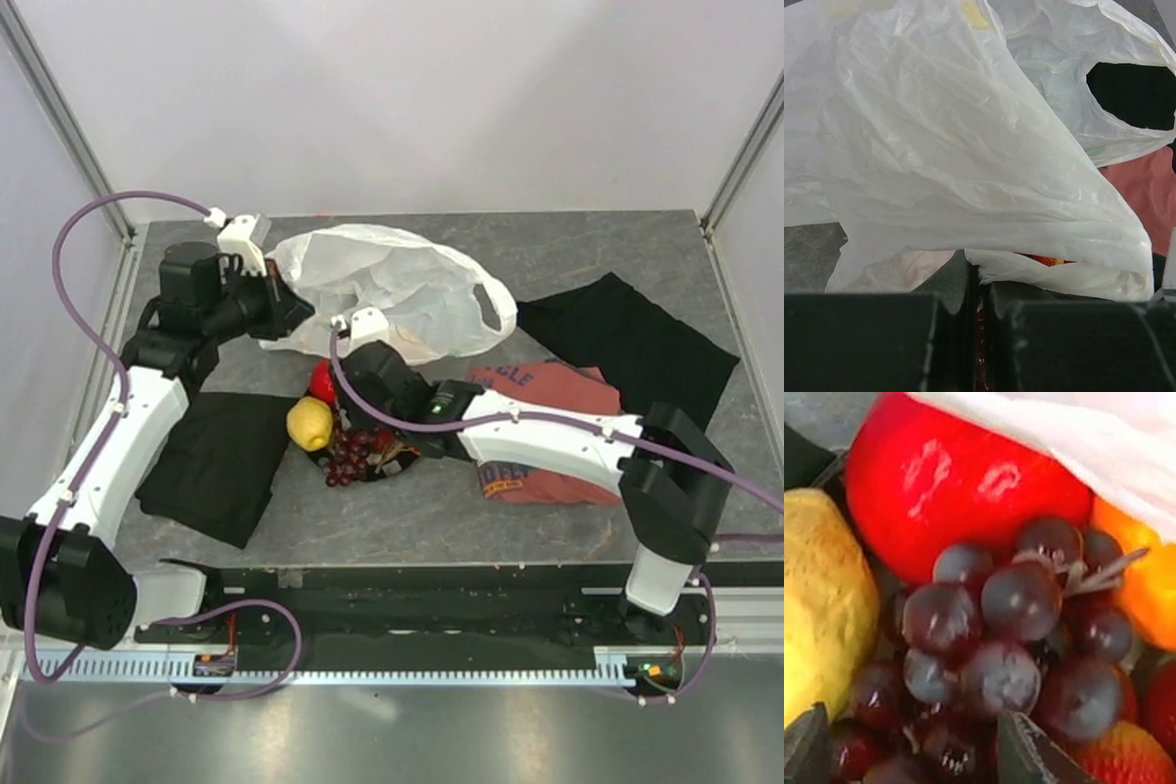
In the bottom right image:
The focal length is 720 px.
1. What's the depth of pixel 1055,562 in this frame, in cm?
19.2cm
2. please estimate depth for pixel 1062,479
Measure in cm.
21.3cm
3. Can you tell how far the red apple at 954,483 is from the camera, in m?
0.206m
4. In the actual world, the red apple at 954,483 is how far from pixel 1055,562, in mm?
38mm
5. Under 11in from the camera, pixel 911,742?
yep
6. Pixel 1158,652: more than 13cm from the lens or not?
yep
